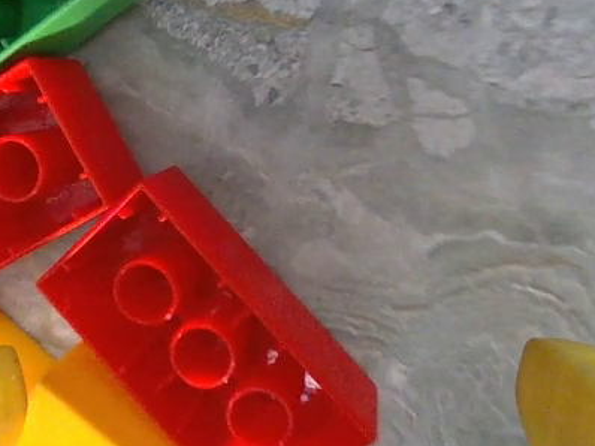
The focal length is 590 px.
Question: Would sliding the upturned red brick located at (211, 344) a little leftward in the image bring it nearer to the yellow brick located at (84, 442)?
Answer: yes

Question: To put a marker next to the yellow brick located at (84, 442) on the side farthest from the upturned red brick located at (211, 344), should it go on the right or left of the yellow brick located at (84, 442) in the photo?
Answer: left

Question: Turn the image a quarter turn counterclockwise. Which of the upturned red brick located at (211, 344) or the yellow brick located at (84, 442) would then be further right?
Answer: the yellow brick

